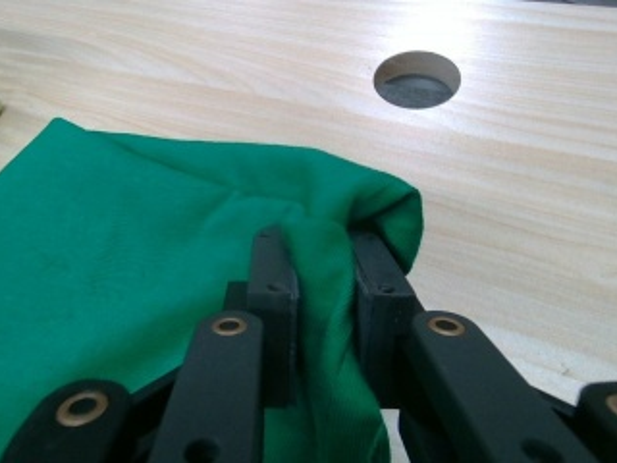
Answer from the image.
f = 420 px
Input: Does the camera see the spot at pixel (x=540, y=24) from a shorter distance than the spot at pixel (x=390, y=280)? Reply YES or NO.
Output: NO
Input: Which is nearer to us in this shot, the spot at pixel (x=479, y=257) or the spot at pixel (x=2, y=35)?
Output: Pretty sure it's the spot at pixel (x=479, y=257).
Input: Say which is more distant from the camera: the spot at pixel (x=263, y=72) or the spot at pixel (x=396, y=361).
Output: The spot at pixel (x=263, y=72) sits farther back.
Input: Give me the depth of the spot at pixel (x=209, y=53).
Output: It's 29.1 centimetres away.
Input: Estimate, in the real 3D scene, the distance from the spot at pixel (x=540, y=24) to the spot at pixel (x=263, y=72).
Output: Roughly 17.4 centimetres in a straight line.
